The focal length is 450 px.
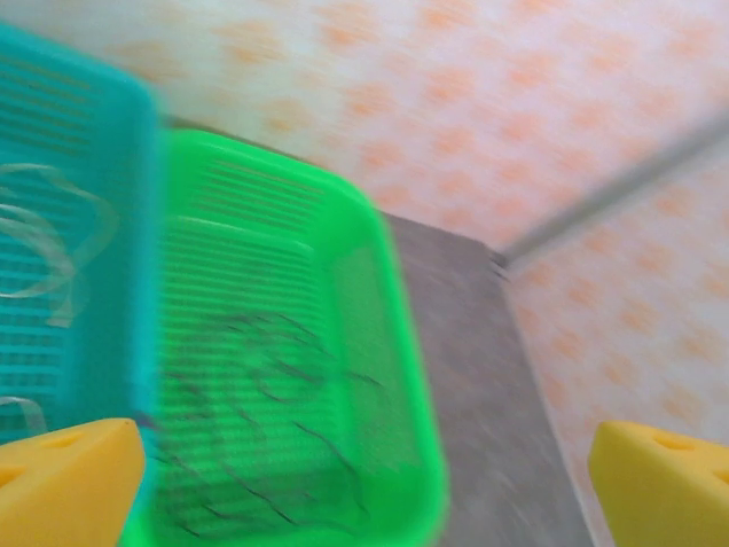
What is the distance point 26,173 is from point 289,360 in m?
0.292

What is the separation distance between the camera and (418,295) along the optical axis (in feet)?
2.163

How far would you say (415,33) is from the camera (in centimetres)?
44.3

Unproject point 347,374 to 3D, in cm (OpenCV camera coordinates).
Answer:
(-1.8, 10.9, 48.7)

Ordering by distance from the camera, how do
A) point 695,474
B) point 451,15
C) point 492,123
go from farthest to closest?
point 492,123
point 451,15
point 695,474

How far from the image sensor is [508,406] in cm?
66.7

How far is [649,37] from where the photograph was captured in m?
0.502

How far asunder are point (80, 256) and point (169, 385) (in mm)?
135

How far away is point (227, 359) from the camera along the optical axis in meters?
0.424

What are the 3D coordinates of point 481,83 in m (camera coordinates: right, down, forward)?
(0.134, -0.218, 0.515)

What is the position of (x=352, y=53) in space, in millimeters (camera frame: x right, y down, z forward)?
(-12, -220, 448)

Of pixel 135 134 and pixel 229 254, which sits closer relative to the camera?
pixel 135 134

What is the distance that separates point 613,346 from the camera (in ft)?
2.441

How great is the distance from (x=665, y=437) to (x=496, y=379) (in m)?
0.631

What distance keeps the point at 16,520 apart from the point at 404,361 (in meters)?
0.394

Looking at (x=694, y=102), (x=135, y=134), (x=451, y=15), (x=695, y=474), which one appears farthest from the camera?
(x=694, y=102)

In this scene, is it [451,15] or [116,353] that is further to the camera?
[451,15]

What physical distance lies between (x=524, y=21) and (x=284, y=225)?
1.086ft

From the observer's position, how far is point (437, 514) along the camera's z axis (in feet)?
1.241

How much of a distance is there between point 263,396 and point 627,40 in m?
0.547

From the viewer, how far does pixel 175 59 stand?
0.415 meters

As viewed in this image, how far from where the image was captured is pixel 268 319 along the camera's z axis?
1.551 ft

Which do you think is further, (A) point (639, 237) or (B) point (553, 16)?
(A) point (639, 237)
